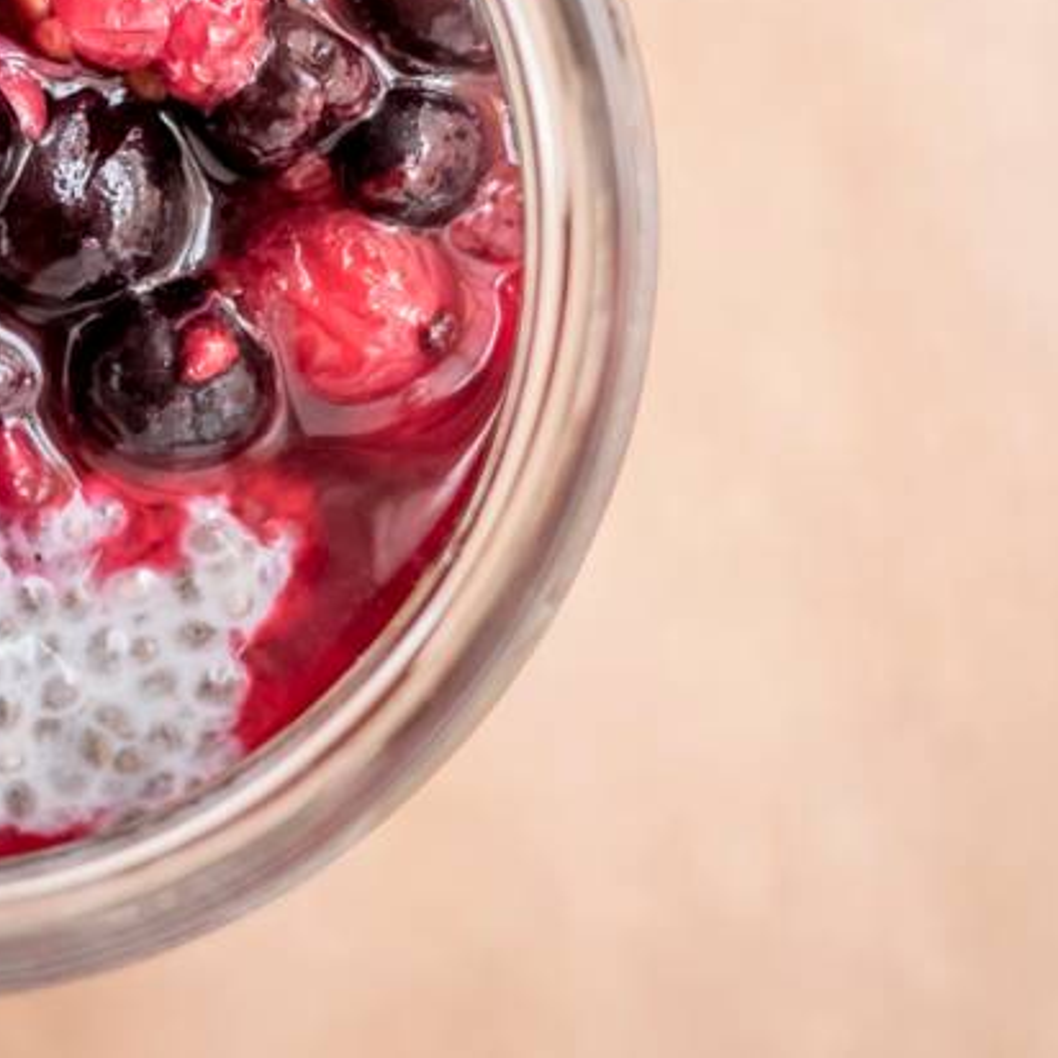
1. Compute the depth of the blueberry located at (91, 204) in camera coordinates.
Approximately 7.8in.
